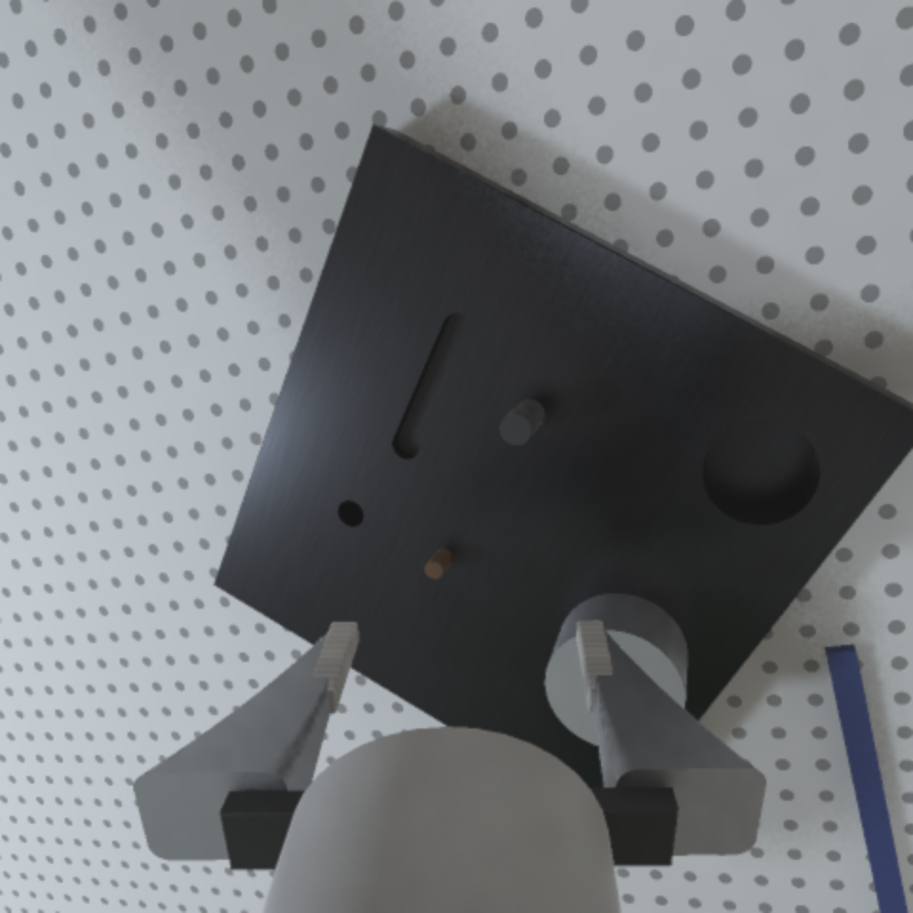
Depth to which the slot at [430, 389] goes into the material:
0.005 m
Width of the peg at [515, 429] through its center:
0.009 m
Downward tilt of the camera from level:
63 deg
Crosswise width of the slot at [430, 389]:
0.010 m
